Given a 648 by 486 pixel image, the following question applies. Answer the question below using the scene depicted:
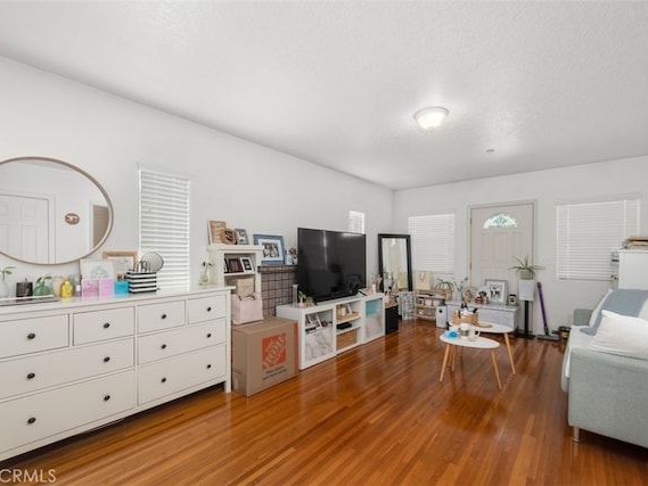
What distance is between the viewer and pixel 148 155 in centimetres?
287

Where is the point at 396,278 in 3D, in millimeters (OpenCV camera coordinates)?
(1421, 683, 5928)

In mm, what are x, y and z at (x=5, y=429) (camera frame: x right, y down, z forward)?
(-1829, 1074, 1845)

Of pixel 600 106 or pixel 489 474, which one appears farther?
pixel 600 106

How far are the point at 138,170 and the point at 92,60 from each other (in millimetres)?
871

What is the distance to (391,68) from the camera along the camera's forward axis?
7.03ft

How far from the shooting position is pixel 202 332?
276cm

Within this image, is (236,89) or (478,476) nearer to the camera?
(478,476)

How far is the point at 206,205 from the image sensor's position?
3.29 m

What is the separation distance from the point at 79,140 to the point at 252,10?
1.79 metres

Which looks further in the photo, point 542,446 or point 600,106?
point 600,106

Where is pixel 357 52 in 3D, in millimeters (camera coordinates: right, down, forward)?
(216, -1223, 1979)

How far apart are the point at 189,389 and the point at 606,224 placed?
566 cm

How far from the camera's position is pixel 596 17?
1625 mm

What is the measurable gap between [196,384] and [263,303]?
3.78ft

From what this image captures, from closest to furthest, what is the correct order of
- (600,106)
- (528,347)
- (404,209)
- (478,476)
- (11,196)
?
(478,476) → (11,196) → (600,106) → (528,347) → (404,209)

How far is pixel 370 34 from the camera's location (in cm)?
181

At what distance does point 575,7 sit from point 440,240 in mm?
4567

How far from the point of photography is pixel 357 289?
4617 mm

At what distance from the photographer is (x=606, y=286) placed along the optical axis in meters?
4.31

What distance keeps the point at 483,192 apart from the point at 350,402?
435 centimetres

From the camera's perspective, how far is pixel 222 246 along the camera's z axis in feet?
10.2

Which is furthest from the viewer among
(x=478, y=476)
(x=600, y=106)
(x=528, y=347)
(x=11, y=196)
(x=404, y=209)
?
(x=404, y=209)
